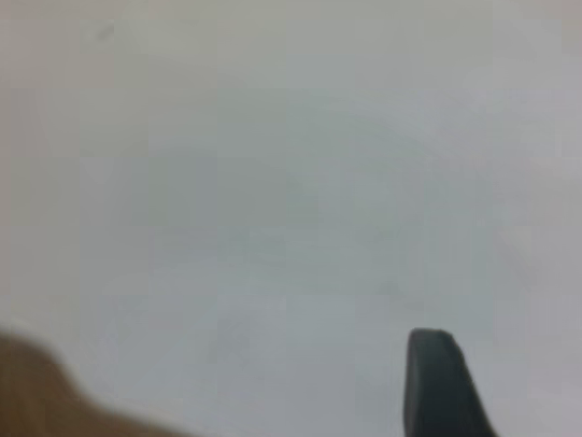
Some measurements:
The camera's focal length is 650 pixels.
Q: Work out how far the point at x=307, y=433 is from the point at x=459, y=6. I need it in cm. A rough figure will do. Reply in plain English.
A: Around 38 cm, point to point.
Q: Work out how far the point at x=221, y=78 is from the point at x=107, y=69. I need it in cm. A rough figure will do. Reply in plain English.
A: Around 9 cm, point to point.
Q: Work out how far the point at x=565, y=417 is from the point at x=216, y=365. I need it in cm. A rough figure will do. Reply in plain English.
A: Around 22 cm, point to point.
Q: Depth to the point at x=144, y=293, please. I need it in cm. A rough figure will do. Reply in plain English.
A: Maybe 44 cm.
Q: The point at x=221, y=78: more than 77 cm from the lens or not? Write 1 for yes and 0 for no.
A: 0
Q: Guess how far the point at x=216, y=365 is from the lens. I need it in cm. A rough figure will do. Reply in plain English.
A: Depth: 42 cm.
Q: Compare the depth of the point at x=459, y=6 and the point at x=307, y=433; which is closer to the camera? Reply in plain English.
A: Pretty sure it's the point at x=307, y=433.
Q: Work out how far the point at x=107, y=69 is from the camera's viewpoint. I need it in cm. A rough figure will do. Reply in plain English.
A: I'd say 52 cm.
